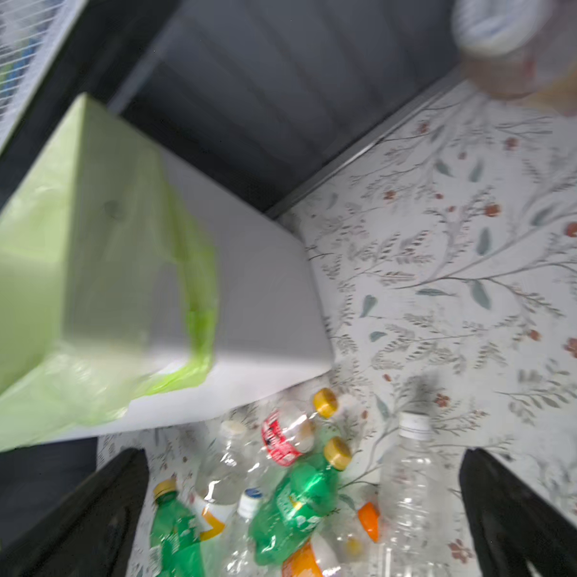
how far forward must the claw go to be level with the green bottle at pixel (291,513)
Tell me briefly. -> Roughly 15 cm.
From the tips of the fingers, how far is it to the red label at pixel (281,449)? Tell me briefly. -> Something like 32 cm.
Move the jaws to point at the green bottle at pixel (291,513): how far each way? Answer in a sentence. -> 1 cm to the left and 28 cm down should do it.
